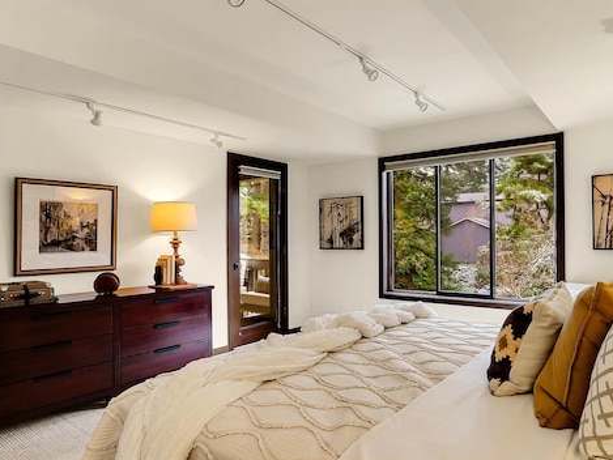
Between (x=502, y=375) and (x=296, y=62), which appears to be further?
(x=296, y=62)

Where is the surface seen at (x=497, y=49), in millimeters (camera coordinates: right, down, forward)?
(1043, -988, 2265)

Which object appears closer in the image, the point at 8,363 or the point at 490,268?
the point at 8,363

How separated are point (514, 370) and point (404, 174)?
12.5 ft

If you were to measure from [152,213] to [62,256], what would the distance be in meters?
0.81

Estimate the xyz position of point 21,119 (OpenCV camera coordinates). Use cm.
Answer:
(-212, -83, 344)

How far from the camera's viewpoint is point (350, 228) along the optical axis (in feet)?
17.7

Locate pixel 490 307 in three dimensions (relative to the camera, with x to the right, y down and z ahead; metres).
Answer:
(1.90, 0.80, 4.29)

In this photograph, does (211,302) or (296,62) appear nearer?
(296,62)

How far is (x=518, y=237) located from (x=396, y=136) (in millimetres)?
1804

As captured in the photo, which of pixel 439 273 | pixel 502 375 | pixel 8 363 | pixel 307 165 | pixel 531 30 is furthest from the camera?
pixel 307 165

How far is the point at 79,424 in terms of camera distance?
315 cm

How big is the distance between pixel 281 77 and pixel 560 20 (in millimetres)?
2091

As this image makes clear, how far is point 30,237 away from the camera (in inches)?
137

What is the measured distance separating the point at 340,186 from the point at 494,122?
2.03 m

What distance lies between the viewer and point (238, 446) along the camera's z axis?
135 cm

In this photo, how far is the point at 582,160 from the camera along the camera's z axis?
3.80m

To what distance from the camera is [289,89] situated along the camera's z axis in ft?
12.3

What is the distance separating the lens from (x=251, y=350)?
6.87 ft

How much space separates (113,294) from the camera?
354 centimetres

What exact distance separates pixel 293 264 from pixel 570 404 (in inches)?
177

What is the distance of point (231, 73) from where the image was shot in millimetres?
3414

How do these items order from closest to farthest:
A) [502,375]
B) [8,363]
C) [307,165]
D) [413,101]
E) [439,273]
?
1. [502,375]
2. [8,363]
3. [413,101]
4. [439,273]
5. [307,165]
